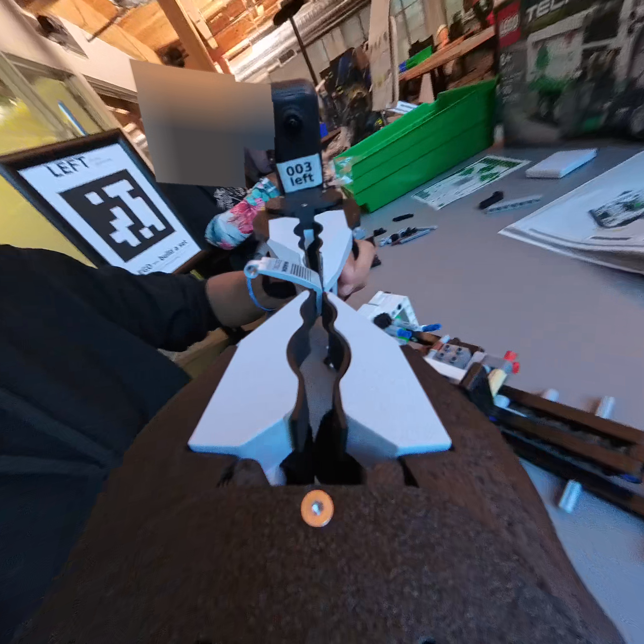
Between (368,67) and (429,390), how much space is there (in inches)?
60.89

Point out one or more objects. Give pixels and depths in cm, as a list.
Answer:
- white lego model (393, 308): 21.1 cm
- instruction booklet (575, 230): 26.2 cm

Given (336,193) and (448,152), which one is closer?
(336,193)

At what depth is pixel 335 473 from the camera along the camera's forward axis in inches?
7.99

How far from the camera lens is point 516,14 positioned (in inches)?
14.16

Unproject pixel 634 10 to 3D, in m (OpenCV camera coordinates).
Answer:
(0.306, -0.305, 0.265)

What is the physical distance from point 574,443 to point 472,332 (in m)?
0.12

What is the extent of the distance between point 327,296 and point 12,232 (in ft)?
10.80

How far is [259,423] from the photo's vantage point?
6.9 cm

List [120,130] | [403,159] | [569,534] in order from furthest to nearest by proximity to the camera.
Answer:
1. [120,130]
2. [403,159]
3. [569,534]

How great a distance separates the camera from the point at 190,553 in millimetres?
44

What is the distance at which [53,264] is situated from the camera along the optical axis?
0.32m

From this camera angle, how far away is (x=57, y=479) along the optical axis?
210mm

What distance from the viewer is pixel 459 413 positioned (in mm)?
72

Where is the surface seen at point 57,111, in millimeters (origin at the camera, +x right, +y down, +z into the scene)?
(-2545, -2026, 2596)

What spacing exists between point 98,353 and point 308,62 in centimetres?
474.0

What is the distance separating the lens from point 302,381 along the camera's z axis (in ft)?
0.27

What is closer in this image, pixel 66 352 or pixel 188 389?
pixel 188 389
